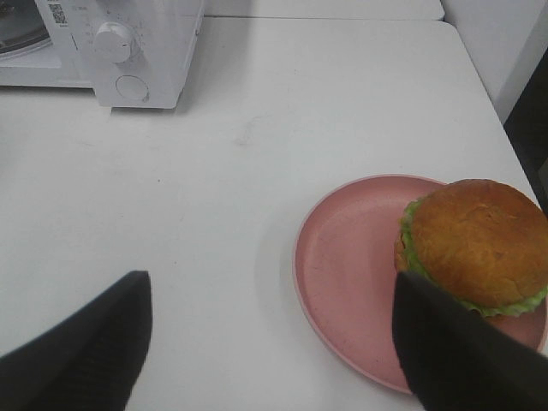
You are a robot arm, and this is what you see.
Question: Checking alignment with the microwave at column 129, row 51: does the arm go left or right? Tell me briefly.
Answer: For the microwave at column 129, row 51, it's left.

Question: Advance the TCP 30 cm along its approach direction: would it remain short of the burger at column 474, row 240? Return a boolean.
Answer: False

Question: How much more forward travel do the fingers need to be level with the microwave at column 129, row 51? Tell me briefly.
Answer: About 36 cm, forward only.

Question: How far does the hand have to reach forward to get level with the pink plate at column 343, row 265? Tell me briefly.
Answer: Around 23 cm forward.

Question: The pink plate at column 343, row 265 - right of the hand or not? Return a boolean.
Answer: True

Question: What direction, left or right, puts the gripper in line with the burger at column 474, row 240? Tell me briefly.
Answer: My answer: right.

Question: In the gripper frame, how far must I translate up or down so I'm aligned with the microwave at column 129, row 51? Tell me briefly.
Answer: Around 5 cm up, I think.

